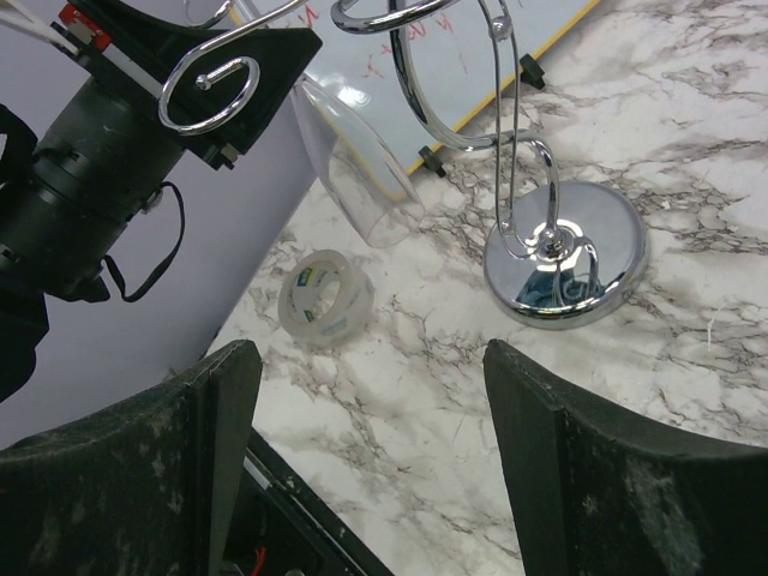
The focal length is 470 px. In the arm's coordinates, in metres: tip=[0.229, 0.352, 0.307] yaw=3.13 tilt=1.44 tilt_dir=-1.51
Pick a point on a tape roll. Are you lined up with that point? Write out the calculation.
Tape roll: at (316, 327)
Where the gripper would land, going straight down: (579, 483)
Error right in the picture ~ -0.235 m
Error up in the picture ~ 0.181 m
Picture right, in the arm's axes = (cos(yaw), sin(yaw)) = (cos(3.13), sin(3.13)) = (-1.000, 0.012)
Picture up, in the arm's axes = (-sin(yaw), cos(yaw)) = (-0.012, -1.000)
Move = error right * picture right + error up * picture up = -0.235 * (-1.000, 0.012) + 0.181 * (-0.012, -1.000) = (0.233, -0.184) m
Target = tip + move = (0.229, 0.352) + (0.233, -0.184) = (0.462, 0.168) m
Distance to move = sqrt(0.233**2 + (-0.184)**2) = 0.297 m
Lined up (within 0.02 m)? 0.297 >= 0.02, so no
